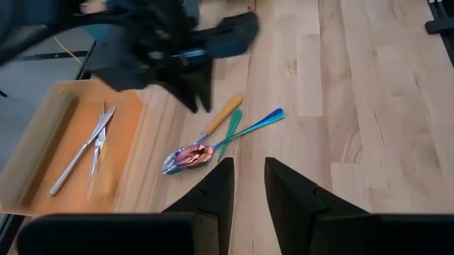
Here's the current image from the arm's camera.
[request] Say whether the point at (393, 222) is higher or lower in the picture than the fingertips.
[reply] lower
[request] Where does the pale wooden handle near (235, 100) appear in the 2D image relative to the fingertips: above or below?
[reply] above
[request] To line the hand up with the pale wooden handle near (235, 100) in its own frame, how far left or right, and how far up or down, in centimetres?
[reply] right 0.2 centimetres; down 3.9 centimetres
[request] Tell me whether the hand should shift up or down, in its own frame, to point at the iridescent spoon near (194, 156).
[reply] down
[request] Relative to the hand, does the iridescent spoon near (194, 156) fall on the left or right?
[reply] left
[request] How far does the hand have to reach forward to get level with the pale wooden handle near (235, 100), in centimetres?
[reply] 32.5 centimetres
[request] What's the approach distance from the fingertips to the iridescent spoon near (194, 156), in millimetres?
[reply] 240 millimetres
